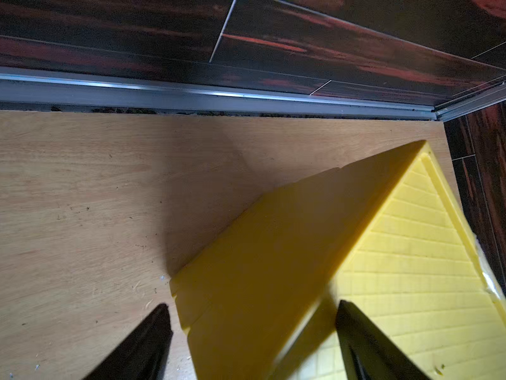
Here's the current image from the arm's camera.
Q1. Right or left: which way to slide the gripper toward the back rail at (169,96)? Reply in plain English.
A1. It's left for the back rail at (169,96).

Q2. I'm the arm. In my wrist camera, how far is the back rail at (169,96) above or below where I'm pointing? Reply in plain English.
A2. Looks like 0.065m up.

Q3. Distance from the jaw tips to the back rail at (169,96) along the approach axis? Reply in plain English.
A3. That'd be 0.279m.

